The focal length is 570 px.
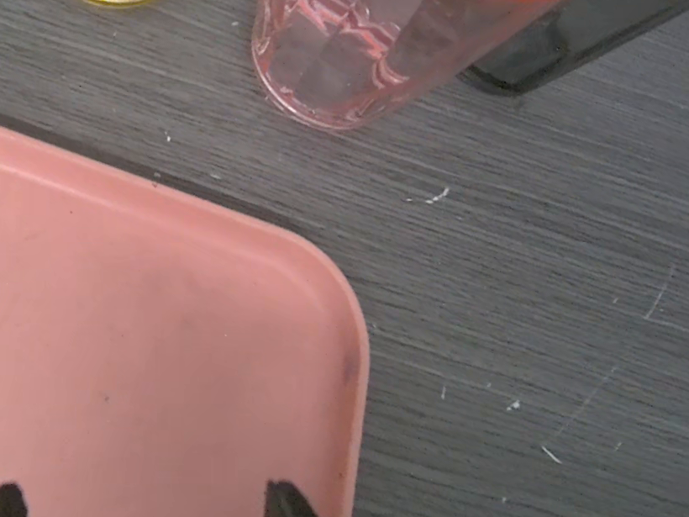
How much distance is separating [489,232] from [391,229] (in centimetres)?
4.0

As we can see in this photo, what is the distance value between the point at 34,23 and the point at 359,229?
14.3 centimetres

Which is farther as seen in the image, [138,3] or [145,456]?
[138,3]

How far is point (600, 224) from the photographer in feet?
0.882

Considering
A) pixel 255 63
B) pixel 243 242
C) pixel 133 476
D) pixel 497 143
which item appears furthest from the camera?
pixel 497 143

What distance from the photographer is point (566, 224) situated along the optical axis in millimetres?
262

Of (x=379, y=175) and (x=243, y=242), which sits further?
(x=379, y=175)

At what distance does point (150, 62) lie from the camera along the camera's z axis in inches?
7.89

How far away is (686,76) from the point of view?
1.034 feet

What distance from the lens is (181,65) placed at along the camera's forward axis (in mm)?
206

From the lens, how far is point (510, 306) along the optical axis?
0.787ft

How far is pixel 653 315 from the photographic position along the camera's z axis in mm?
267

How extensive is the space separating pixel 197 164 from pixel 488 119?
12.7 cm

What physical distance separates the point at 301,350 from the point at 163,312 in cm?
4.8

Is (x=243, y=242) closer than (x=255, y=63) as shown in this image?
Yes

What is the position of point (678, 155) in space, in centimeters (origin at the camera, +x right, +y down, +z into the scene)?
(13.4, -4.5, 29.8)

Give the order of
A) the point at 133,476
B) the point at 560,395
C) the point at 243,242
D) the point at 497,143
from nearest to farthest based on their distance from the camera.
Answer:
the point at 133,476 → the point at 243,242 → the point at 560,395 → the point at 497,143

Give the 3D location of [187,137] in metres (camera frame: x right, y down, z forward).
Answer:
(-0.057, -0.041, 0.199)

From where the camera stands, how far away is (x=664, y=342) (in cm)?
26.5

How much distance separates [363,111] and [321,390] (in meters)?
0.089

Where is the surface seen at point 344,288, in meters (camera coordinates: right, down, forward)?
(-0.002, 0.009, 0.197)

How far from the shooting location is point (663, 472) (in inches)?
9.78

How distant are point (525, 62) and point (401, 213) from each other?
75 millimetres
